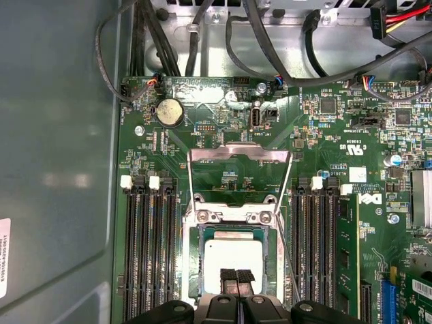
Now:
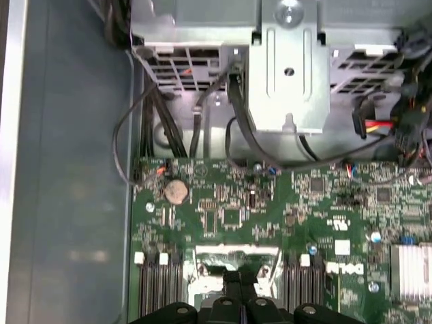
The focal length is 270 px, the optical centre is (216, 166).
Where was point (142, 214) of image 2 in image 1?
[130, 138]
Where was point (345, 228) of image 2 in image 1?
[361, 153]
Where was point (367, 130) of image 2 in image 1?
[388, 29]
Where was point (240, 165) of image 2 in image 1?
[242, 82]
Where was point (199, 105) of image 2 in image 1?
[196, 23]
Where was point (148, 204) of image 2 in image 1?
[137, 128]
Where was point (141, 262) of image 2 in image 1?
[128, 187]
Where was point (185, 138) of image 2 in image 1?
[180, 62]
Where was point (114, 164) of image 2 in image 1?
[98, 68]
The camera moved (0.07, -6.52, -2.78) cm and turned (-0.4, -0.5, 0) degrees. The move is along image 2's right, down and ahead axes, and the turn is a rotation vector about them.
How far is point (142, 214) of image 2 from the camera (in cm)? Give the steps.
Match in image 1: (130, 138)
Lens distortion: small
With the camera's turn undone = (130, 138) rotated by (0.4, 0.5, 0) degrees = (133, 136)
Disparity in y = 136 − 214 = -78 px
Pixels from centre = 136 − 166 = -30 px
Depth = (focal length × move down − pixels from centre × move ahead) / disparity = (270 × (-6.52) − (-30) × (-2.78)) / (-78) = (-1760.4 − 83.4) / (-78) = -1843.8 / (-78) = 23.6 cm
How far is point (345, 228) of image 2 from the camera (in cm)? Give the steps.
Match in image 1: (361, 153)
Lens distortion: small
With the camera's turn undone = (361, 153) rotated by (0.4, 0.5, 0) degrees = (364, 151)
Disparity in y = 151 − 228 = -77 px
Pixels from centre = 151 − 166 = -15 px
Depth = (focal length × move down − pixels from centre × move ahead) / disparity = (270 × (-6.52) − (-15) × (-2.78)) / (-77) = (-1760.4 − 41.7) / (-77) = -1802.1 / (-77) = 23.4 cm
